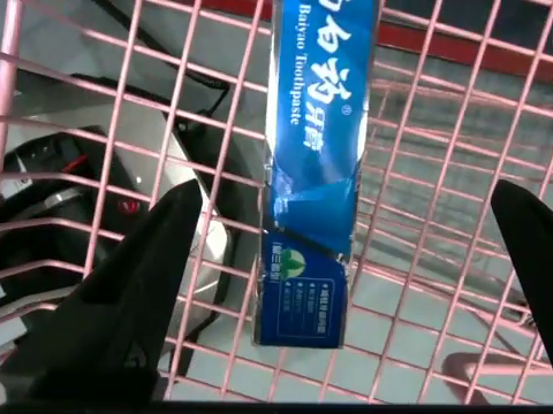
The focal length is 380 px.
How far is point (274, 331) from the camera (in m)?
0.142
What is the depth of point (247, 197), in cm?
73.3
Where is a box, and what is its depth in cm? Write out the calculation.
Pixel: (322, 150)
Opposite edges: (266, 169), (357, 175)
Size in pixels = √((357 − 266)² + (175 − 169)²) = 91 px
True size ≈ 3.3 cm
Distance = focal length × true size ÷ size in pixels = 380 × 3.3 ÷ 91 = 13.8 cm
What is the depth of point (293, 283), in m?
0.140
